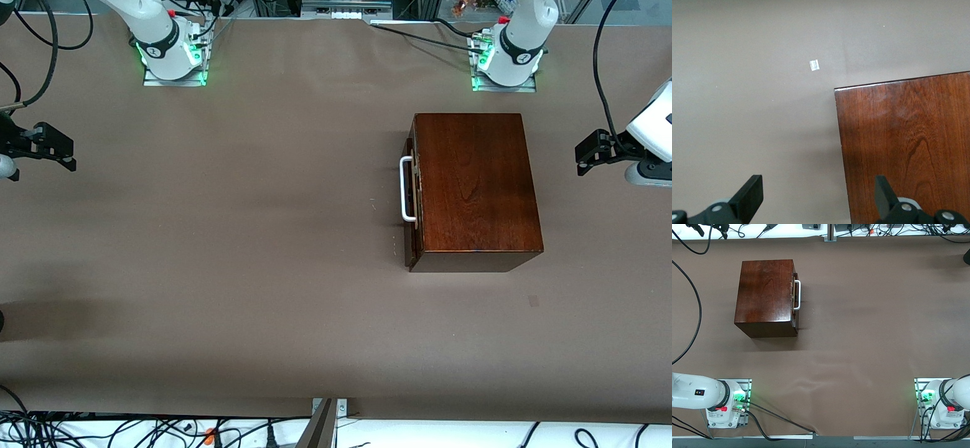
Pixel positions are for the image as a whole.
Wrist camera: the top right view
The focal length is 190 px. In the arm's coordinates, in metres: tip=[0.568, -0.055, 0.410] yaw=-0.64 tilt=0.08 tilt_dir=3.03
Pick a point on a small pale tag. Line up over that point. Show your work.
Small pale tag: at (814, 65)
Where the gripper would land: (837, 110)
Error right in the image ≈ -0.063 m
Error up in the image ≈ 0.135 m
Image right, in the arm's axes = (cos(yaw), sin(yaw)) = (cos(-0.64), sin(-0.64)) = (0.802, -0.597)
Image up, in the arm's axes = (-sin(yaw), cos(yaw)) = (0.597, 0.802)
Move = error right × image right + error up × image up = -0.063 × (0.802, -0.597) + 0.135 × (0.597, 0.802) = (0.030, 0.146) m
New position = tip + move = (0.568, -0.055) + (0.030, 0.146) = (0.598, 0.091) m
Distance to move = √(0.030² + 0.146²) = 0.149 m
Lined up before moving (within 0.02 m)? 0.149 ≥ 0.02, so no
